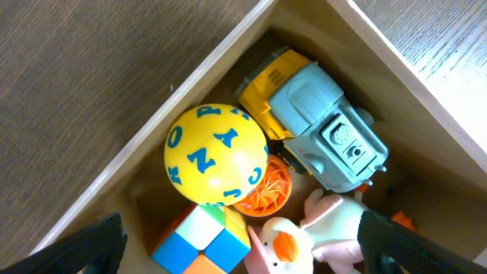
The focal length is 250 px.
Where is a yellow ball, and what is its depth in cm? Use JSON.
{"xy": [215, 149], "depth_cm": 13.1}
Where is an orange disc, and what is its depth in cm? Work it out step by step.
Position in the image: (266, 200)
Opposite edges: (250, 215), (286, 167)
Size in the image = √((286 - 250)² + (215 - 167)²) = 60 px
Actual size ≈ 4.7 cm
Depth = focal length × actual size / size in the image = 250 × 4.7 / 60 = 19.6 cm
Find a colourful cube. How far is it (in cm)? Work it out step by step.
Position in the image: (210, 227)
Opposite edges: (161, 239), (249, 239)
Size in the image = 249 - 161 = 88 px
Actual size ≈ 6.1 cm
Depth = focal length × actual size / size in the image = 250 × 6.1 / 88 = 17.3 cm
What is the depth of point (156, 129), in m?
0.121
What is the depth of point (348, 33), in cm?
12.2
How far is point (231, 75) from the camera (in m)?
0.208
